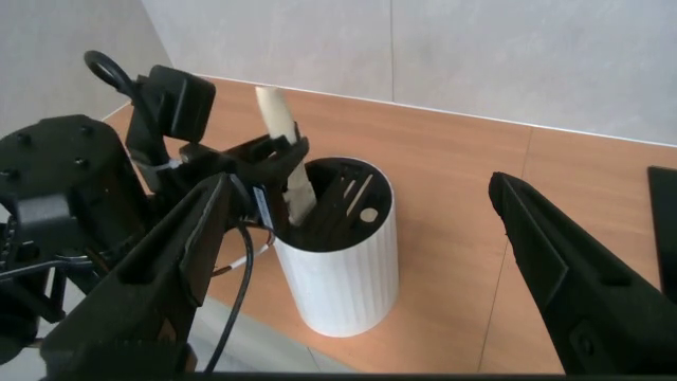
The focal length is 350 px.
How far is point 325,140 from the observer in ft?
2.679

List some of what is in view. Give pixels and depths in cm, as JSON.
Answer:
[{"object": "white holder", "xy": [344, 280], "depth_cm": 37.7}]

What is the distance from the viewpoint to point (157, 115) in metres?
0.256

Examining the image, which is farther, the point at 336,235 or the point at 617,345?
the point at 336,235

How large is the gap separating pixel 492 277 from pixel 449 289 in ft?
0.227

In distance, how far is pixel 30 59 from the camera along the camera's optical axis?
83.3 centimetres

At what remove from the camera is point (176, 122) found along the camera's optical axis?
0.262m

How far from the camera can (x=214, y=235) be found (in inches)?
4.03

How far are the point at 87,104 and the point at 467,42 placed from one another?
0.998 m

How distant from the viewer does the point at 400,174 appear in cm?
70.8

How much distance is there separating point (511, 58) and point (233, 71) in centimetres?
76.4

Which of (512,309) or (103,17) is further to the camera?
(103,17)

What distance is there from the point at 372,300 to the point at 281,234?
5.79 inches

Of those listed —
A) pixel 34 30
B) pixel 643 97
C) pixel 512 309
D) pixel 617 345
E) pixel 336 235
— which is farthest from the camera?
pixel 34 30

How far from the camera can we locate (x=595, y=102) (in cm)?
67.0

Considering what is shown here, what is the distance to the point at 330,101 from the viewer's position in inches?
36.84

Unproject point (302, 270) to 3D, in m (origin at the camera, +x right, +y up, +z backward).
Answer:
(-0.037, -0.087, -0.373)

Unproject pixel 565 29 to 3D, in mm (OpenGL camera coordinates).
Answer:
(409, 287, -609)
